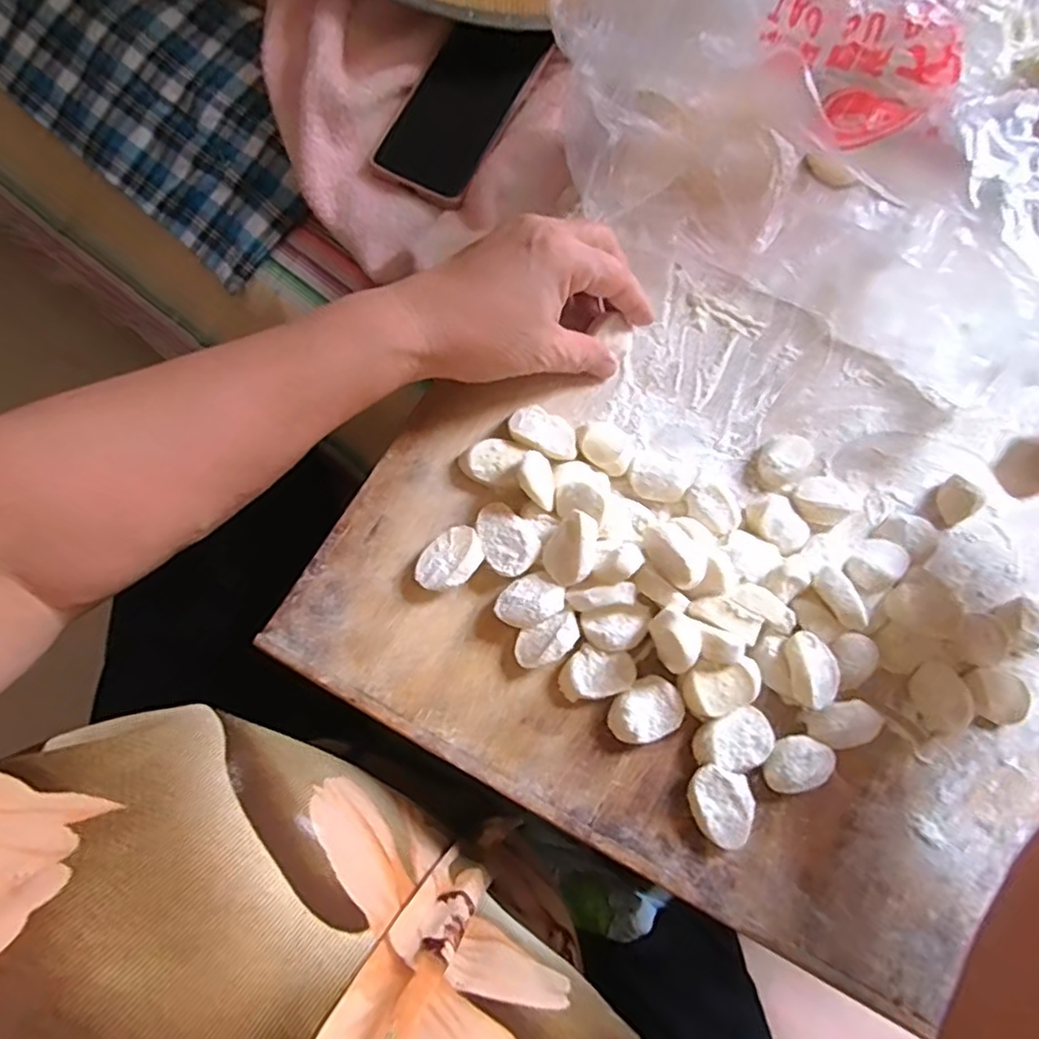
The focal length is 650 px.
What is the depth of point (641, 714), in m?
0.29
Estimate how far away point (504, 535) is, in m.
0.31
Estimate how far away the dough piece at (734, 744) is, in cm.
29.6
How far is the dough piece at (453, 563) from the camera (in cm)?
31.2
